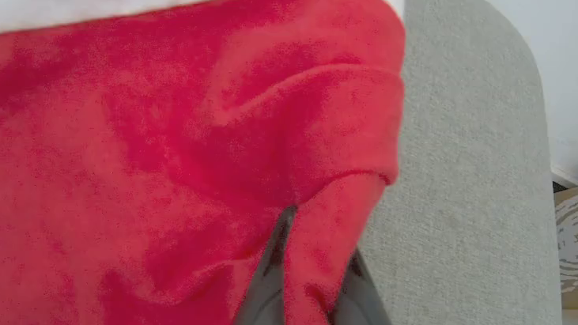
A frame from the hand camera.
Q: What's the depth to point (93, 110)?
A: 16.3 cm from the camera.
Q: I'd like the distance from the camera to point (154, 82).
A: The camera is 16.2 cm from point (154, 82).
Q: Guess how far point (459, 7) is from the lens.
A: Estimated at 33.2 cm.
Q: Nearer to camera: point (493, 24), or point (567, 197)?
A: Point (493, 24) is the nearer one.
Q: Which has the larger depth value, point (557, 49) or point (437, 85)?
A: Point (557, 49), by depth.
